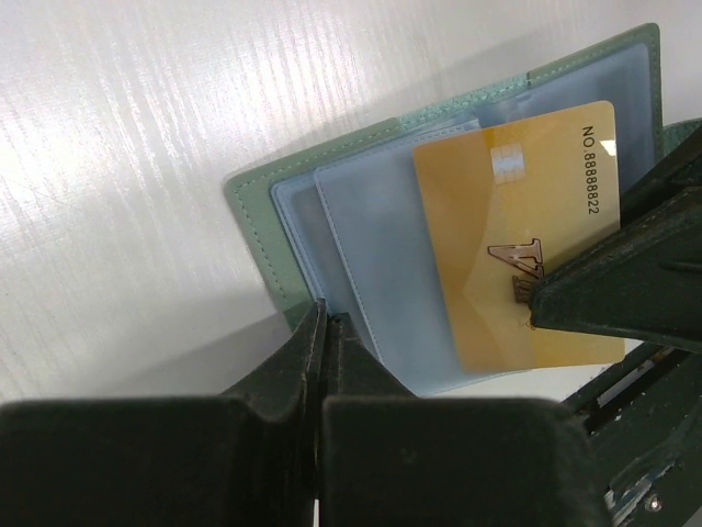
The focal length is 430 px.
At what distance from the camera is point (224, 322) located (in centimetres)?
14.0

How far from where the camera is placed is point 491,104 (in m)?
0.15

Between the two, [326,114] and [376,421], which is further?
[326,114]

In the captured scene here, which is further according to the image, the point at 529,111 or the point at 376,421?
the point at 529,111

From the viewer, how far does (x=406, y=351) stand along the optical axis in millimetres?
159

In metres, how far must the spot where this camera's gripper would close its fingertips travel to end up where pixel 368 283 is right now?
0.02

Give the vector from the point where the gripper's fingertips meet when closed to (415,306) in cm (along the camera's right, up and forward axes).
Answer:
(2.8, 0.5, 0.4)

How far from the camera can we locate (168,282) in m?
0.13

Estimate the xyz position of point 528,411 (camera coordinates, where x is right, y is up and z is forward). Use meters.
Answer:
(0.013, -0.011, 0.033)

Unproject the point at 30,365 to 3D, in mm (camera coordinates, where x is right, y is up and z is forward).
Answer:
(-90, -27, 118)

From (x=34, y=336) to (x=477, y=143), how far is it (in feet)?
0.45

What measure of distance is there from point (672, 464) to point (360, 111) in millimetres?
309

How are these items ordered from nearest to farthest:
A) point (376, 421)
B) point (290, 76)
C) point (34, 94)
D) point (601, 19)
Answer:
point (376, 421) < point (34, 94) < point (290, 76) < point (601, 19)

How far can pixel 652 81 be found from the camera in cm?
14.5

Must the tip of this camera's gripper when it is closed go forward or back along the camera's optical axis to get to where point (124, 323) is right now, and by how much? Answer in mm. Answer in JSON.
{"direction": "back", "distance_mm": 22}

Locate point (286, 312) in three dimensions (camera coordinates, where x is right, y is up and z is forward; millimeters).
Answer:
(-23, -15, 147)

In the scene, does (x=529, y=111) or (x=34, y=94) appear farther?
(x=529, y=111)

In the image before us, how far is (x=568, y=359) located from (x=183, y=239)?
13.0 centimetres

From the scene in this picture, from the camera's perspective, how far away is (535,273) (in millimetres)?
135

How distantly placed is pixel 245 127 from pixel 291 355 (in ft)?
0.25

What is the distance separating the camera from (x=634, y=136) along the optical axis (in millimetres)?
148

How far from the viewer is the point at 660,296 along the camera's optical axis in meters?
0.12

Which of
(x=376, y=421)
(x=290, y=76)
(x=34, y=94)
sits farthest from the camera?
(x=290, y=76)

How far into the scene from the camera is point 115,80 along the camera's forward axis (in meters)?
0.12

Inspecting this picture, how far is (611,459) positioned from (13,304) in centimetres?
30.3

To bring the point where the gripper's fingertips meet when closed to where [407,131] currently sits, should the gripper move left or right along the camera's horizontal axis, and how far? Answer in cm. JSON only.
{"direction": "right", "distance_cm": 2.5}

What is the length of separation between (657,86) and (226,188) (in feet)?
0.49
